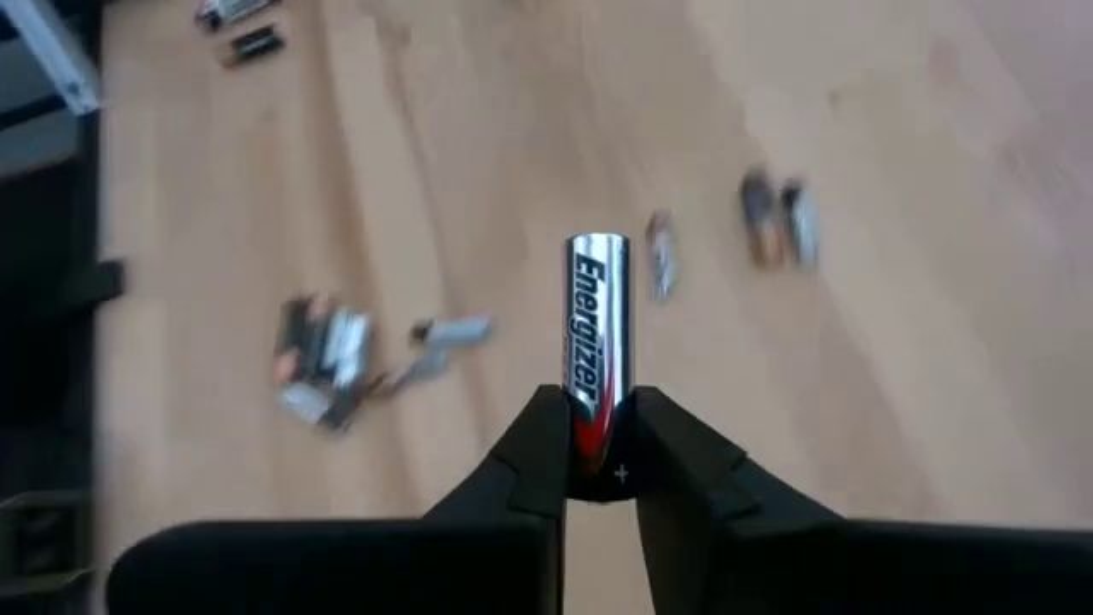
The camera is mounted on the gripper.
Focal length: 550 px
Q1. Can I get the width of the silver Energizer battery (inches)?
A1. 0.5 inches

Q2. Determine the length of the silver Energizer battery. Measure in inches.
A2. 1.9 inches

